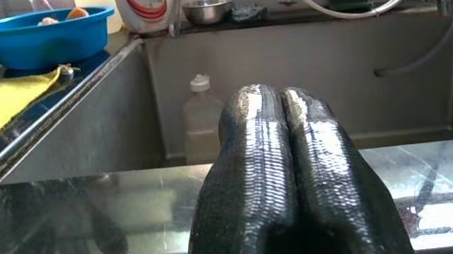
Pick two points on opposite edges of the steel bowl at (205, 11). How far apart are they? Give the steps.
Actual size ≈ 7.4 cm
Endpoints: (185, 14), (230, 8)
Size in the image = sqrt((230 - 185)^2 + (14 - 8)^2) = 45 px
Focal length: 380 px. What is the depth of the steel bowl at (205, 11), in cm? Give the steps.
Distance = focal length * actual size / size in the image = 380 * 7.4 / 45 = 62.5 cm
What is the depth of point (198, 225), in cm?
6.1
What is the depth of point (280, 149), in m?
0.07
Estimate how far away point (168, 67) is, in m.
0.64
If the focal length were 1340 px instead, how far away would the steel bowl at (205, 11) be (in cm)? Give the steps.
Distance = focal length * actual size / size in the image = 1340 * 7.4 / 45 = 220.4 cm
